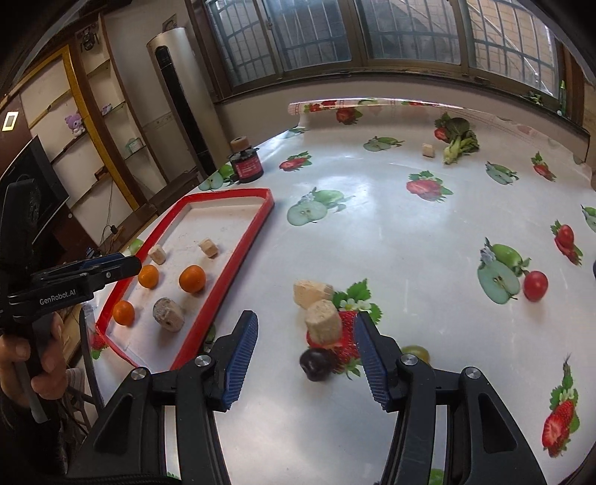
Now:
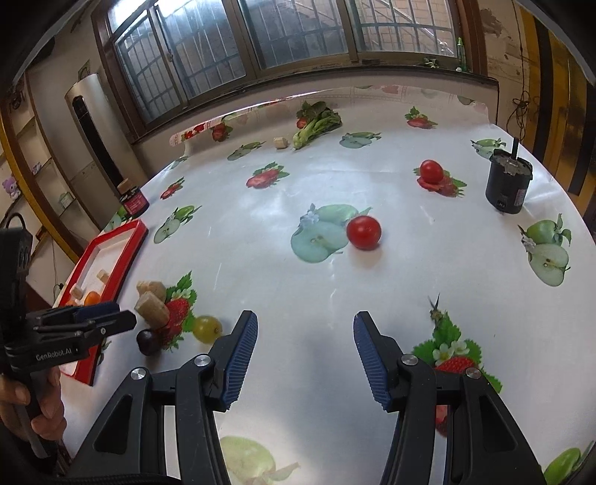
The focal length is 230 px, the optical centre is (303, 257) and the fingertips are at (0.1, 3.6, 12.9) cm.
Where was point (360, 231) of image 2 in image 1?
[537, 286]
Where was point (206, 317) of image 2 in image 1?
[417, 348]
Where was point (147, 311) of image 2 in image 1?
[327, 327]
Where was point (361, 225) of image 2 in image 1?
[538, 280]
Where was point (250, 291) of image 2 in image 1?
[448, 322]
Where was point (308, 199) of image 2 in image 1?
[479, 230]
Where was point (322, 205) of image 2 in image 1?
[494, 242]
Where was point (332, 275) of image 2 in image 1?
[512, 320]
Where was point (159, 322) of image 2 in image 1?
[333, 340]
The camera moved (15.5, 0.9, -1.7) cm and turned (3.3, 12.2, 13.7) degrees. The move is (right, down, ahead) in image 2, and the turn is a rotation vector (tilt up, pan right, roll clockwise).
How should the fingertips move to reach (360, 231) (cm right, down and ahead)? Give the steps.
Match in image 1: (537, 286)
Lens distortion: too large to triangulate
Estimated depth: about 20.2 cm
Right of the camera = (x - centre x) * depth / focal length = (360 - 303) * 20.2 / 230 = 5.0 cm
Down from the camera = (y - centre y) * depth / focal length = (231 - 257) * 20.2 / 230 = -2.3 cm
From the fingertips = (right, down, depth) - fingertips = (5.0, -2.3, 20.2) - (0.1, 3.6, 12.9) = (4.9, -5.9, 7.3) cm
Would closing now pinch that exact spot? no
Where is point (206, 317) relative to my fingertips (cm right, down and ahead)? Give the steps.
Match in image 1: (417, 348)
Lens distortion: too large to triangulate
Estimated depth: about 17.9 cm
Right of the camera: about -8.3 cm
Down from the camera: about 5.1 cm
From the fingertips = (right, down, depth) - fingertips = (-8.3, 5.1, 17.9) - (0.1, 3.6, 12.9) = (-8.4, 1.5, 5.0) cm
Would closing now pinch that exact spot? no
